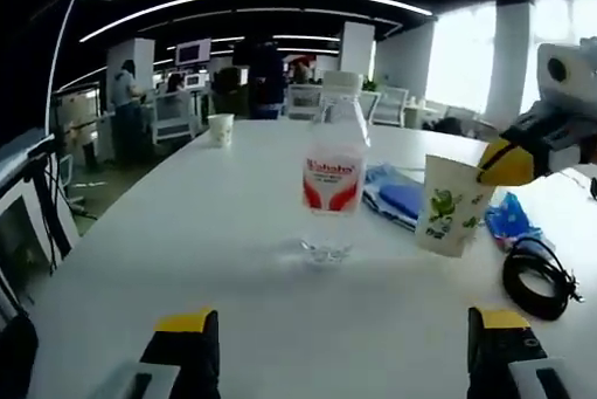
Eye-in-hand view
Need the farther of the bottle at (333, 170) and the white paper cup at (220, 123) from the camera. the white paper cup
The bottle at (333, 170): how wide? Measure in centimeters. 4.9 centimeters
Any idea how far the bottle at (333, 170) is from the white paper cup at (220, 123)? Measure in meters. 0.508 meters
